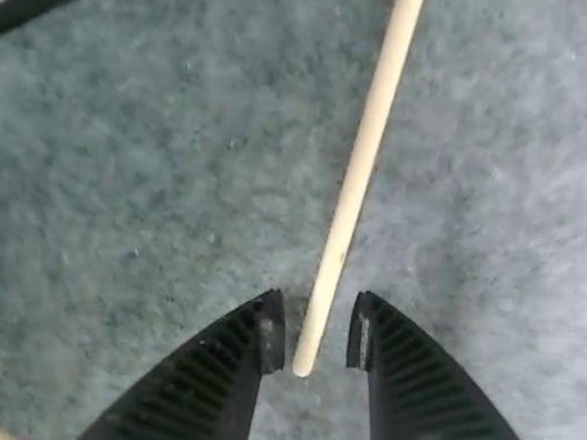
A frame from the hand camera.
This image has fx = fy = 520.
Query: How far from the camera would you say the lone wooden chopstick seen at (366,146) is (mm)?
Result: Around 140 millimetres.
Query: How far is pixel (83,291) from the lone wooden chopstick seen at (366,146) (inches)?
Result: Around 3.5 inches.
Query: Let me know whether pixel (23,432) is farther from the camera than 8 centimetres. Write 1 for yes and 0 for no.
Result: 1
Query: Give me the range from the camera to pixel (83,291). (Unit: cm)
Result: Estimated at 14.7 centimetres.
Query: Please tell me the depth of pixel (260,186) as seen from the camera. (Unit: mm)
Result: Around 143 millimetres.
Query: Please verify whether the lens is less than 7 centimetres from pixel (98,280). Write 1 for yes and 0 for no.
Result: 0
